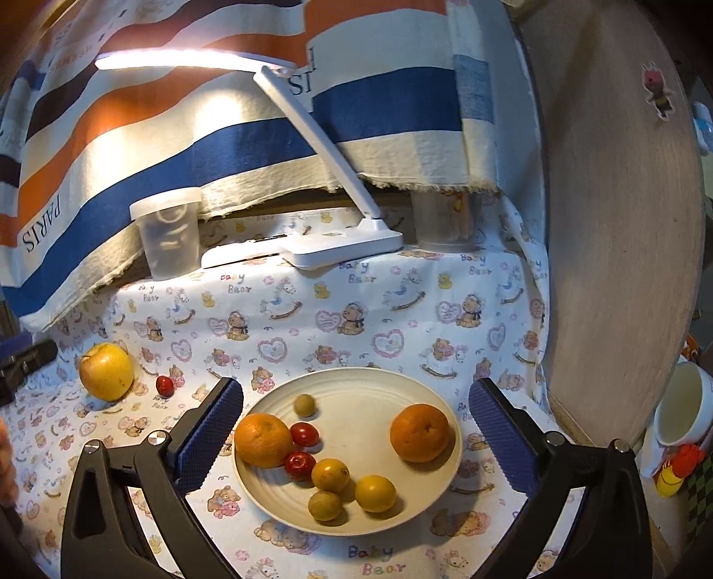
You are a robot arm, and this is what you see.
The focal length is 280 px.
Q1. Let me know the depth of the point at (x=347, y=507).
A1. approx. 0.160 m

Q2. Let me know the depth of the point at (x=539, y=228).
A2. approx. 0.272 m

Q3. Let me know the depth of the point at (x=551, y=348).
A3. approx. 0.264 m

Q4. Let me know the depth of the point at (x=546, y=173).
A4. approx. 0.241 m

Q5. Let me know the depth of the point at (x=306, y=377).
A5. approx. 0.292 m

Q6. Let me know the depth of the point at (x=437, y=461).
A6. approx. 0.189 m

